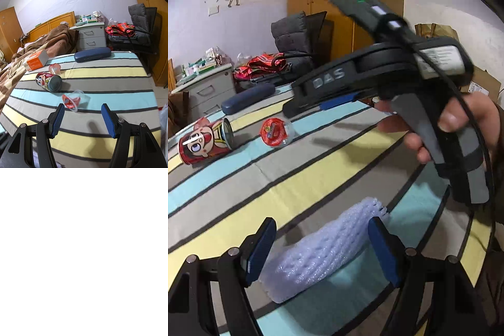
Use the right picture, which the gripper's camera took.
Need depth of the surface at [331, 92] from the camera.
Answer: Somewhere near 0.09 m.
Give me the depth of the striped bedspread at pixel [297, 181].
Answer: I'd estimate 0.17 m.
Checking: how far is the surface at [310, 212] from my camera right now?
Answer: About 0.14 m.
Compare the depth of the surface at [214, 91] and the surface at [444, 187]. Which is farther?
Answer: The surface at [214, 91], I'd say.
Now determine: the surface at [277, 168] or the surface at [392, 134], which is farther from the camera?
Answer: Farther: the surface at [392, 134]
Q: distance between the striped bedspread at pixel [297, 181] and the surface at [392, 134]?
Answer: I'd say 0.17 m.
How far from the camera would you say the surface at [220, 183] is?
Answer: That's 0.16 m.
